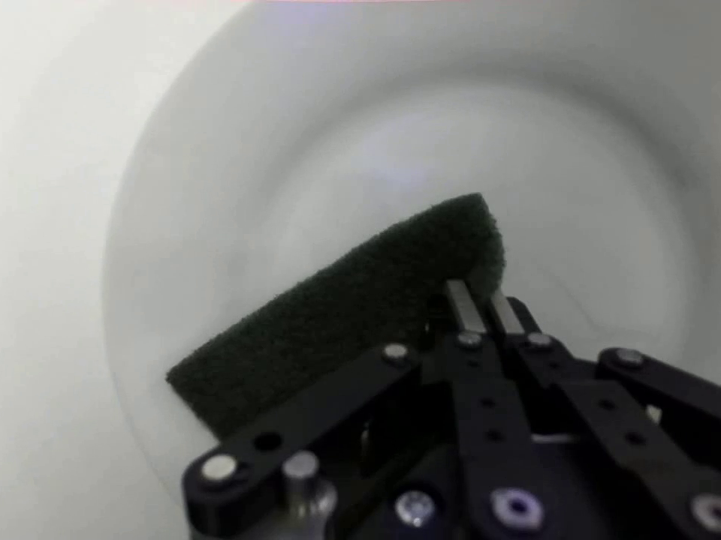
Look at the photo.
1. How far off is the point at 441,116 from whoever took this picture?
~16.8 cm.
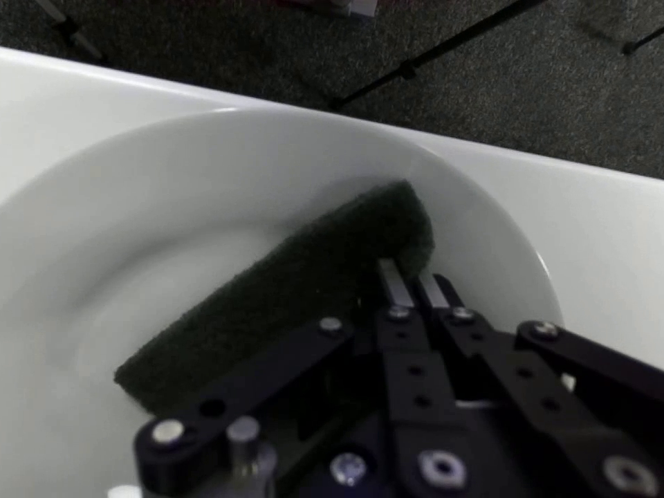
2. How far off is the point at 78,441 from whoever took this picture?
~17.1 cm.
